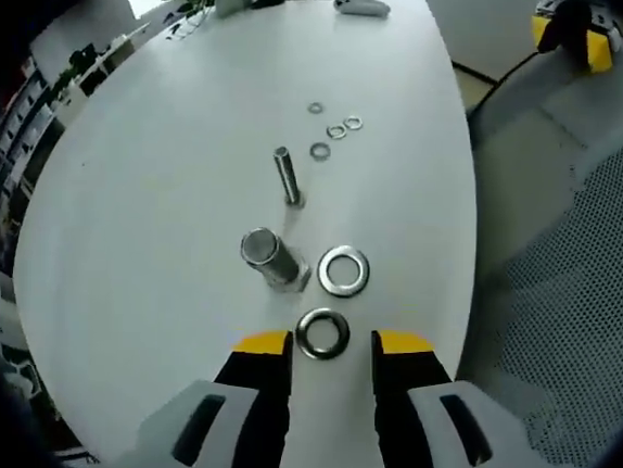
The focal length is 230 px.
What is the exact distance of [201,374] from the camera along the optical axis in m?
0.14

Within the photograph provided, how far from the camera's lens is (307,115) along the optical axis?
0.22 metres

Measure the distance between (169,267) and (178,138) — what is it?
0.16 metres

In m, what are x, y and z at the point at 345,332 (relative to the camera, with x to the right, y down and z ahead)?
(0.022, 0.067, 0.145)

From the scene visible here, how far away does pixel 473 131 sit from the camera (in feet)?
0.70

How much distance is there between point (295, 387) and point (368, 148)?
20.9 cm

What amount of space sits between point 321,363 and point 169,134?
30.7cm

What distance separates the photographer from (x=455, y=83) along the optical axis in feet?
0.78

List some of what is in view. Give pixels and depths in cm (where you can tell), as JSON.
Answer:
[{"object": "thick threaded stud", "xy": [268, 256], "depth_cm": 10.5}, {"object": "grey mesh chair", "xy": [574, 324]}, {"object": "thin stud", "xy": [284, 175], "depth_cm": 14.2}, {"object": "white table", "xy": [162, 182], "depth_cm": 20.9}]

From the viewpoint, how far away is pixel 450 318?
142 mm

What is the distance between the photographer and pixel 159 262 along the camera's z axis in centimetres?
17.8

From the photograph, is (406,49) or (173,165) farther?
(406,49)

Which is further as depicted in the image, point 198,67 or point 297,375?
point 198,67

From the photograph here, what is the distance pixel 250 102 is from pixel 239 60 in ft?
0.50

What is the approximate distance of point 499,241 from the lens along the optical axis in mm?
165

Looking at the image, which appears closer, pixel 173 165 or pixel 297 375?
pixel 297 375

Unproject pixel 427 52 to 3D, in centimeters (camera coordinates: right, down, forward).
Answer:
(19.8, -32.3, 27.4)

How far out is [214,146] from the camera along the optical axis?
218mm
